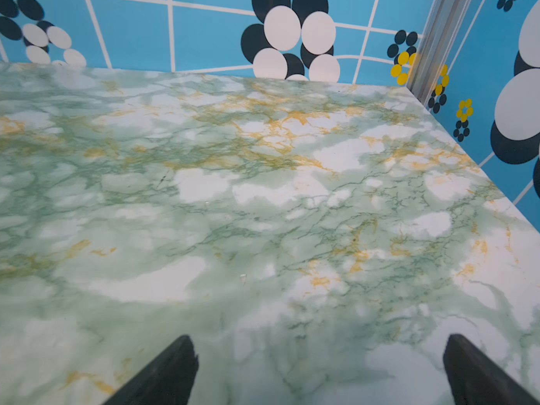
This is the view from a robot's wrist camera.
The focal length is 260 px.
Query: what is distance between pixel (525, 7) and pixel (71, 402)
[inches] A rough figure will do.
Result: Approx. 22 inches.
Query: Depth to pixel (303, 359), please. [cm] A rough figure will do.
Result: Approx. 15 centimeters.
